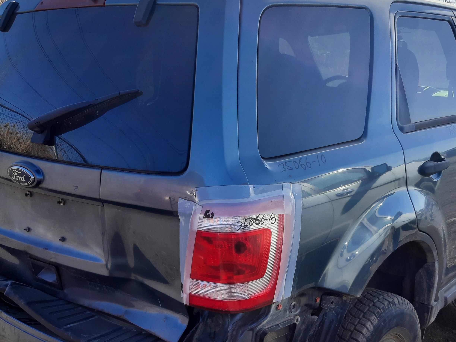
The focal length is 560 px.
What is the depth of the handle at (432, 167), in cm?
201.3
